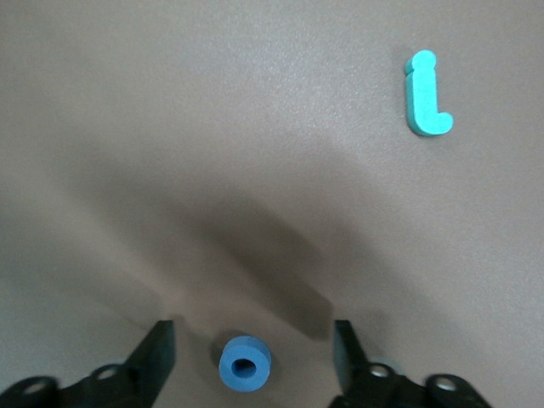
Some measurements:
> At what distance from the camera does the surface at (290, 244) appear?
0.150 meters
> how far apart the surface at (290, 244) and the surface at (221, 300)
0.043 meters
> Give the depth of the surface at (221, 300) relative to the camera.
0.156 meters
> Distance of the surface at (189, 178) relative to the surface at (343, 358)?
0.099 meters
